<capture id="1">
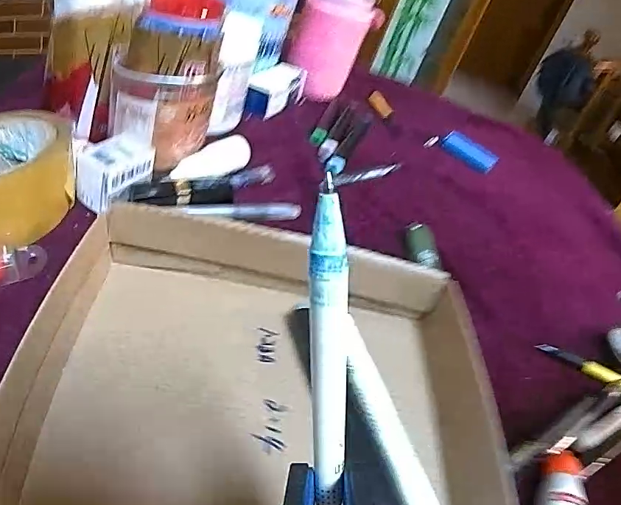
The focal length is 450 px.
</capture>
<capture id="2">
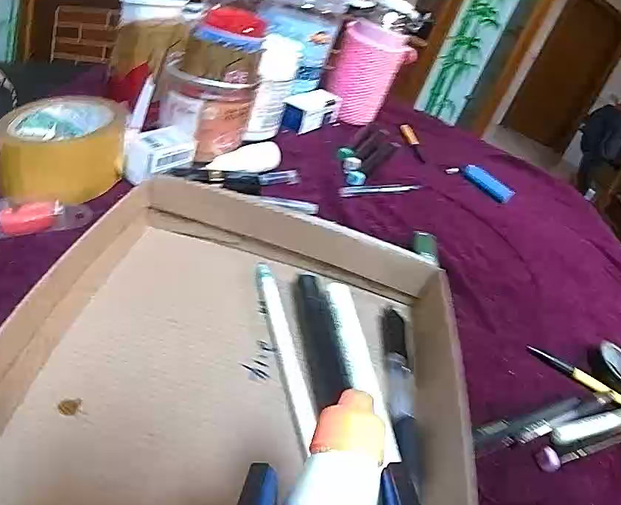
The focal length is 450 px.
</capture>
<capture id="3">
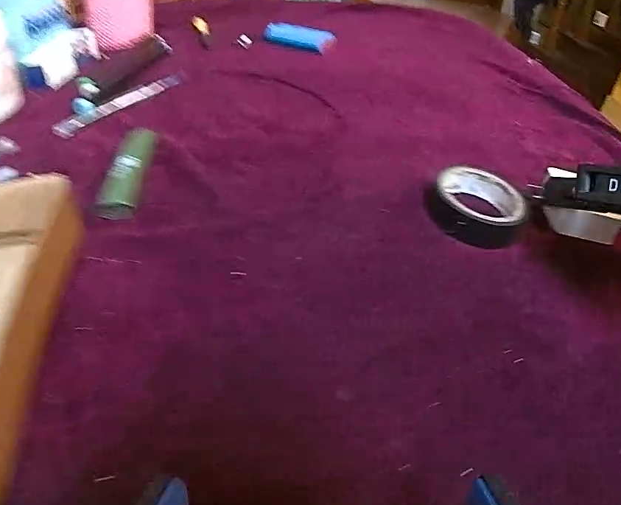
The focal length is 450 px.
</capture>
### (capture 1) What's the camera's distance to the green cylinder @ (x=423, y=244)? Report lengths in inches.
about 13.5 inches

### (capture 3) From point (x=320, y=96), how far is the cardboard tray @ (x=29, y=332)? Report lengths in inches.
about 11.5 inches

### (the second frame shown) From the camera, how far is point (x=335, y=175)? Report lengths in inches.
about 17.9 inches

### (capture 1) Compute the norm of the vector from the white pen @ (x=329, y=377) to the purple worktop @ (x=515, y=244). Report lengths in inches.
about 15.4 inches

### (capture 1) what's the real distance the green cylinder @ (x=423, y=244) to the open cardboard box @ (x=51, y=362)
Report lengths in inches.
about 10.5 inches

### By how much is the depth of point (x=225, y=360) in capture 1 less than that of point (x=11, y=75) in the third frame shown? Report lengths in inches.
5.1 inches

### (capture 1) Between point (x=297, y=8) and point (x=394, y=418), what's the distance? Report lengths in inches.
about 18.5 inches

